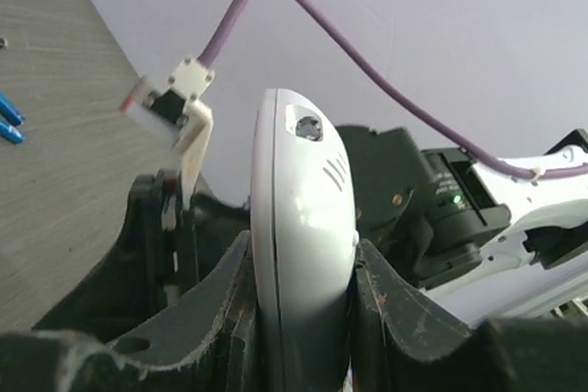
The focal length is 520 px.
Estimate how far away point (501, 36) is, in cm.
77.8
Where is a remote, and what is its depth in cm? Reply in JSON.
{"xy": [298, 192], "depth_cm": 8.7}
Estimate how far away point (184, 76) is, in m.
0.269
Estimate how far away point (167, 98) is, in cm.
26.7
